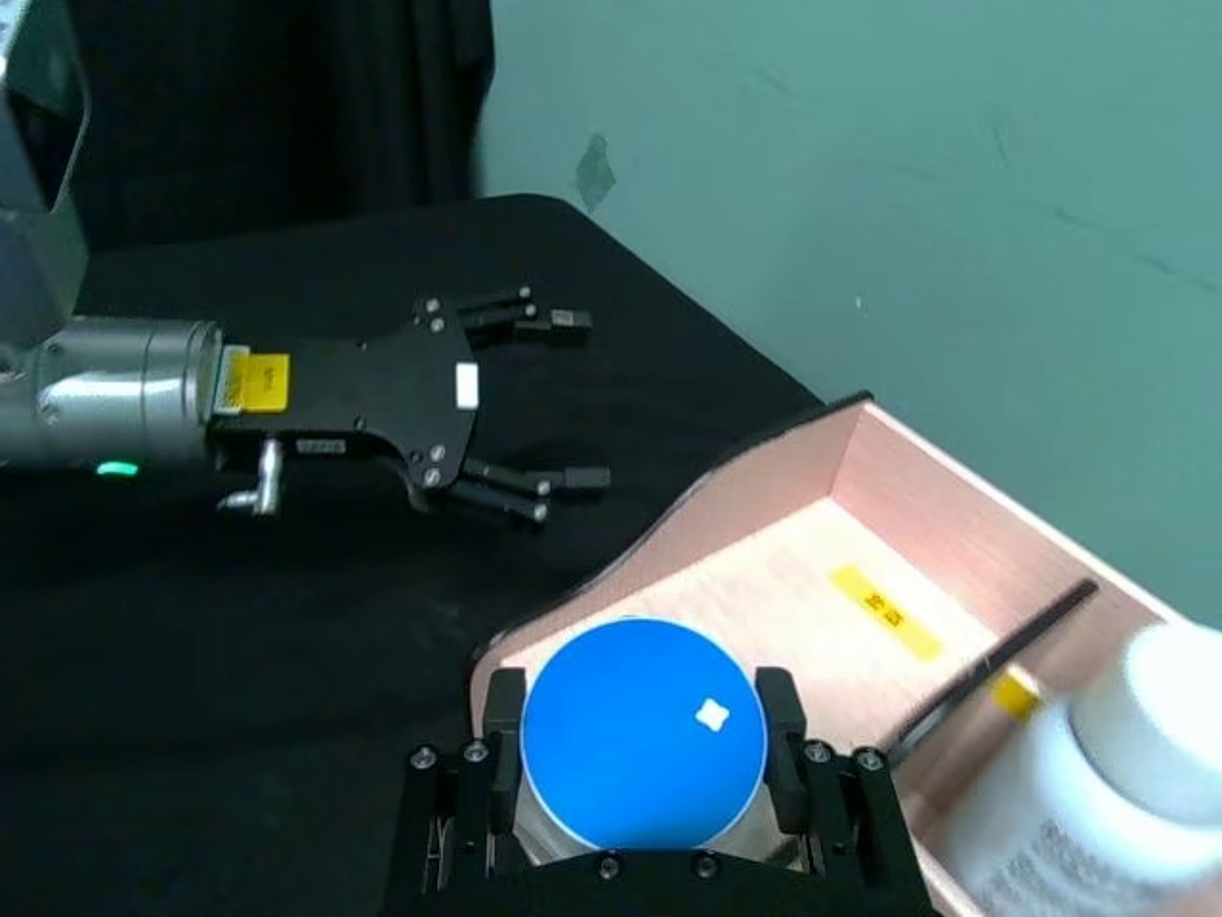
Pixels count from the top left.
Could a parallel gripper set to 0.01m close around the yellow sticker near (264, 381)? nope
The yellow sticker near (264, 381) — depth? 28.1cm
